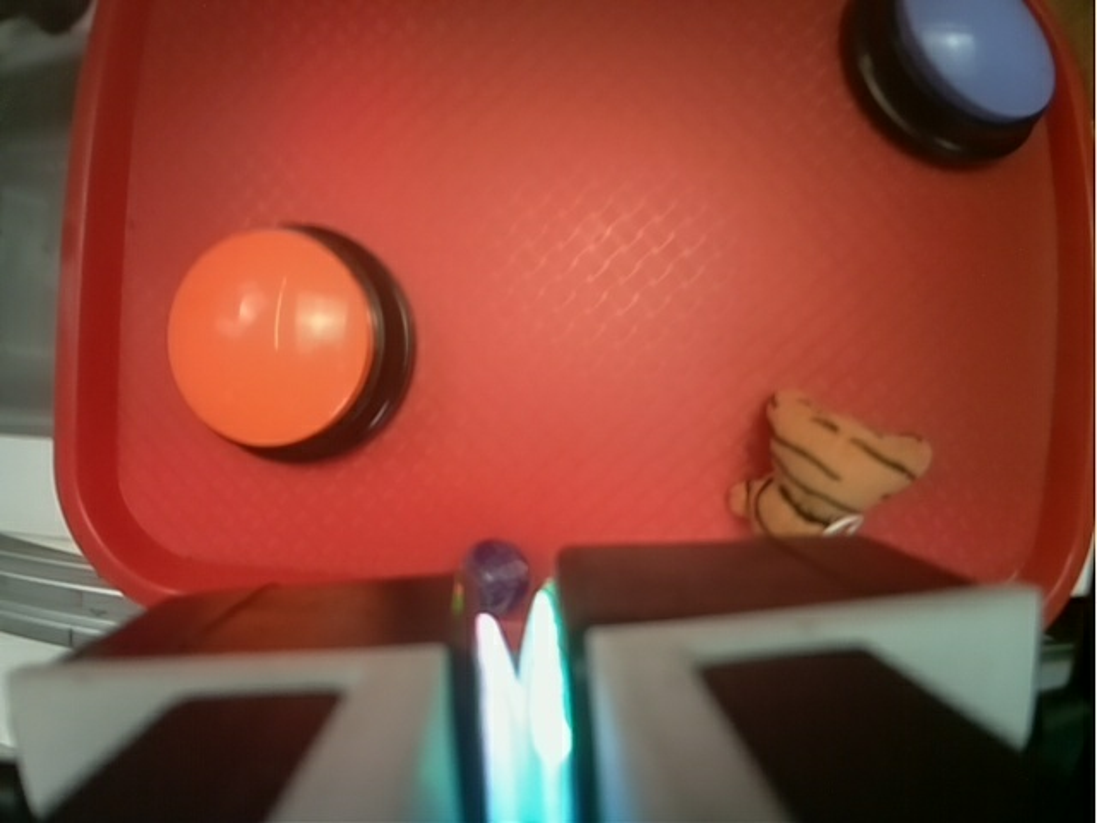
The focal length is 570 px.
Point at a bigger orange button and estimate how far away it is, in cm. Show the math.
Pixel: (276, 342)
Edges: (212, 247), (330, 428)
Size in pixels = √((330 − 212)² + (428 − 247)²) = 216 px
True size ≈ 6.7 cm
Distance from the camera = focal length × true size / size in pixels = 570 × 6.7 / 216 = 17.7 cm
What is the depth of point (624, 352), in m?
0.203
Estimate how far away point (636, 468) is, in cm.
20.5
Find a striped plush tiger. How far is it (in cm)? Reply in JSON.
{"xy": [835, 467], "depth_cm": 17.4}
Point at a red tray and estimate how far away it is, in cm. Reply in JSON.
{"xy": [641, 215], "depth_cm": 20.1}
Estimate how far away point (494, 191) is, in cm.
20.2
